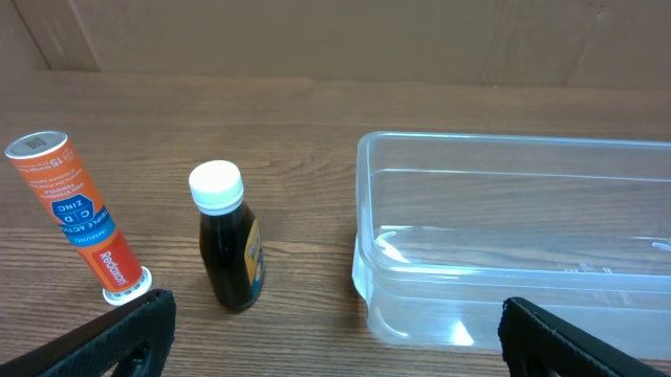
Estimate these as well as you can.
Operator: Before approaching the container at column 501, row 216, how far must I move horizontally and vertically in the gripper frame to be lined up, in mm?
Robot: right by 150, down by 86
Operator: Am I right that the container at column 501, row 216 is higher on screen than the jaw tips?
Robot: yes
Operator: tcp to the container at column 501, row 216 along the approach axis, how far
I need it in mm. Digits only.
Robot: 197
